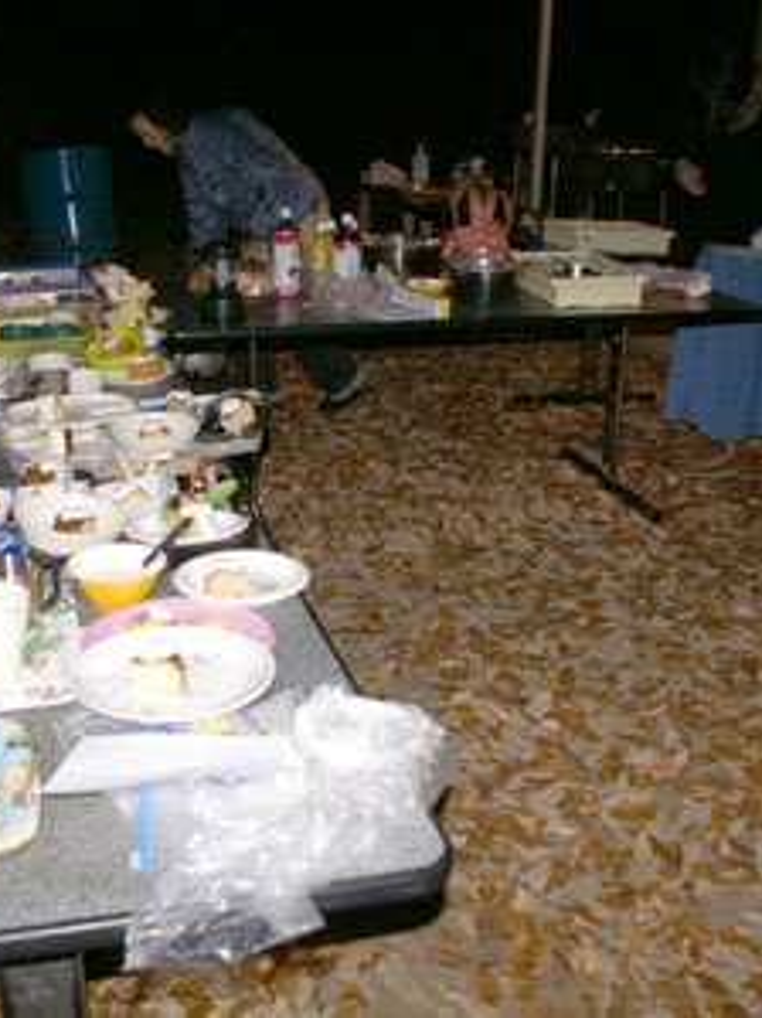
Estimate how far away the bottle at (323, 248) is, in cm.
416.0
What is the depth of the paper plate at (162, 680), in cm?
138.7
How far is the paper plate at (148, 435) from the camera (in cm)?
224.4
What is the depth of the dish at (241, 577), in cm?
163.1
